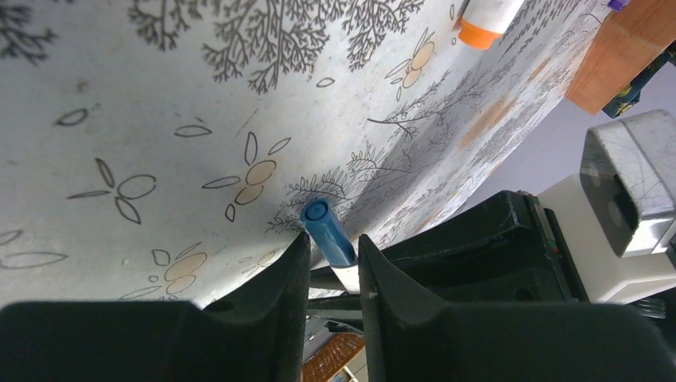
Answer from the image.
how far is the hand from the small blue pen cap at the finger tips
24 millimeters.
